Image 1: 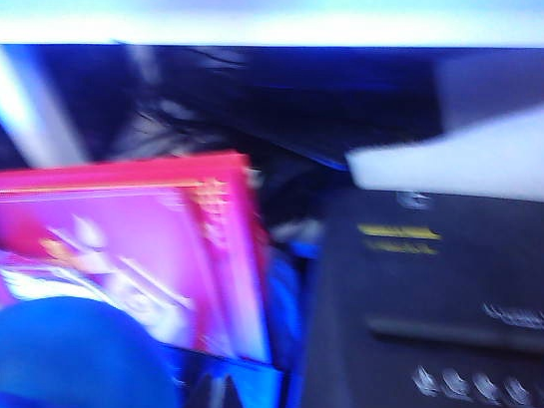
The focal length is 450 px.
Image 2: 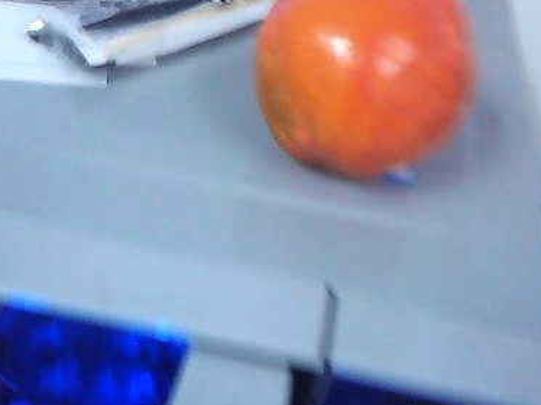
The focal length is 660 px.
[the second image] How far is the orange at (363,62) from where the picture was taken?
0.20 meters.
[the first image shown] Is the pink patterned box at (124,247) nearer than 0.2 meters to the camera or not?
No.
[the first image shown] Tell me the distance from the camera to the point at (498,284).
0.39 meters.
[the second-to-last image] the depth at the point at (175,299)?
0.51 meters.
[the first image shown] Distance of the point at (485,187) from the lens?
0.47 meters.
